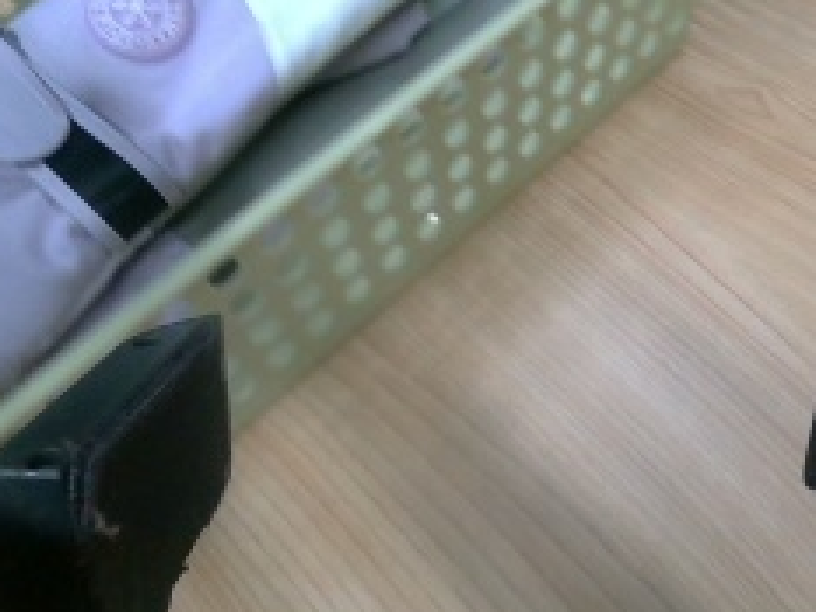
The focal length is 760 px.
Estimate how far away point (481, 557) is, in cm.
20.9
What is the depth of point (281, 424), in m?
0.234
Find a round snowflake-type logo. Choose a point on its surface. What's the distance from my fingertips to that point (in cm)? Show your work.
Where the fingertips would meet: pixel (503, 372), depth ≈ 11.2 cm
Round snowflake-type logo: pixel (138, 5), depth ≈ 22.8 cm
Forward = object depth - fingertip depth = 22.8 - 11.2 = 11.6 cm
Right of the fingertips ≈ -10.1 cm
Down from the fingertips ≈ -10.4 cm
Straight-line distance = √(forward² + right² + down²) = √(11.6² + (-10.1)² + (-10.4)²) = 18.6 cm
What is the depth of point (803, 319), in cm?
23.1
